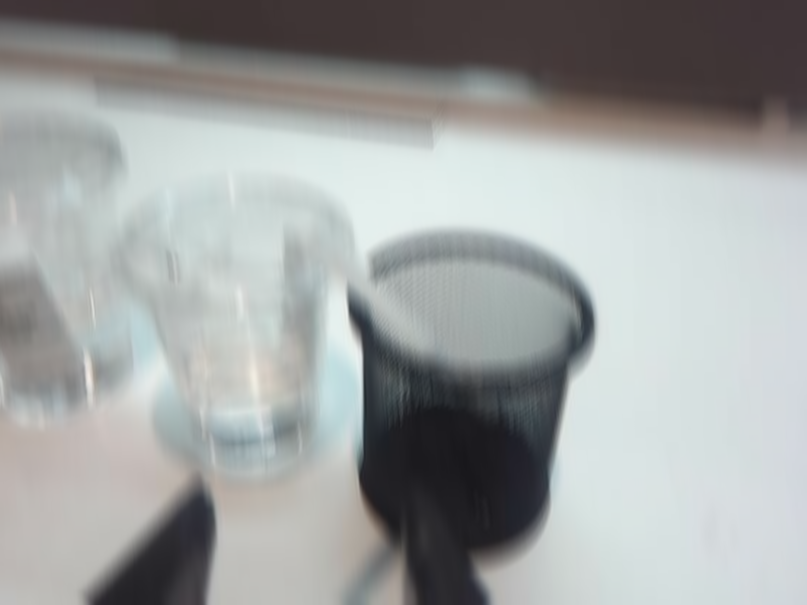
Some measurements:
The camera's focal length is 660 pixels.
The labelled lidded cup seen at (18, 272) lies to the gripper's left.
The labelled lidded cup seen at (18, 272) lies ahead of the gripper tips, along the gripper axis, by 161 millimeters.
